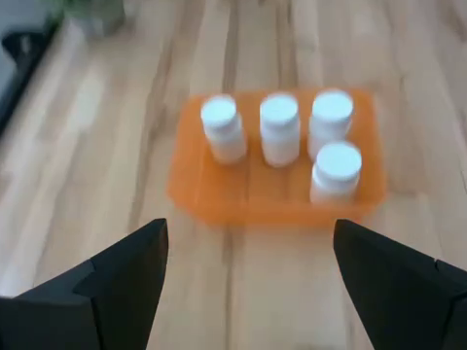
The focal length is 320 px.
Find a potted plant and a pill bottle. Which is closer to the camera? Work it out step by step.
Potted plant: at (98, 15), depth ≈ 52.2 cm
Pill bottle: at (222, 122), depth ≈ 32.7 cm
Compare the depths: 32.7 < 52.2
Closer to the camera: pill bottle
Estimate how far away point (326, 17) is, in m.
0.496
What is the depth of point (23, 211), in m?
0.417
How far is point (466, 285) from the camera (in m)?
0.063
